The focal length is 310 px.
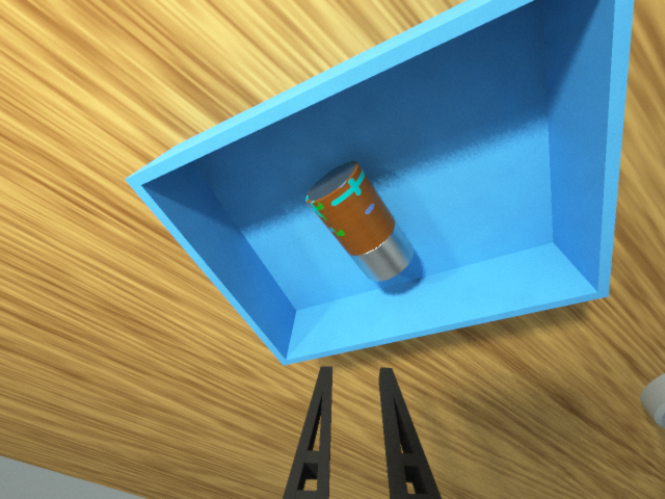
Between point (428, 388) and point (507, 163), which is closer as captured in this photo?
point (507, 163)

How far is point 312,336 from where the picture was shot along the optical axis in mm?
214

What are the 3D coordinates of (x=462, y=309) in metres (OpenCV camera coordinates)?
(0.076, 0.035, 0.181)

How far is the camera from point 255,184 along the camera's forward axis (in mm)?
182

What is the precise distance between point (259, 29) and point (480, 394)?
336mm

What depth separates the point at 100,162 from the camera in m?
0.184

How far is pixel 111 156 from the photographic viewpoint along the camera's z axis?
181mm

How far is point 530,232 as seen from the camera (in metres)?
0.189

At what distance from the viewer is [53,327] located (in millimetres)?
281

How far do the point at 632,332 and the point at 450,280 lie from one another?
0.161 meters

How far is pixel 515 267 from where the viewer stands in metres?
0.189

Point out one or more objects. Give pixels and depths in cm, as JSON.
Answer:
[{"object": "tray", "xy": [444, 159], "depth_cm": 16.6}, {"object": "battery", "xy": [361, 221], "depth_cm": 15.5}]

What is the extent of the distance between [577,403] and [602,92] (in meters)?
0.310

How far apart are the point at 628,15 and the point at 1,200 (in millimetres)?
327

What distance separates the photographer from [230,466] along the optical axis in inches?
17.58

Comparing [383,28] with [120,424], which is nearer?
[383,28]

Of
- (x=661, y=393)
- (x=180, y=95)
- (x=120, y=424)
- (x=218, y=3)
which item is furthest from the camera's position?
(x=120, y=424)

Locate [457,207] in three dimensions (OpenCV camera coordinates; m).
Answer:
(0.073, -0.025, 0.182)
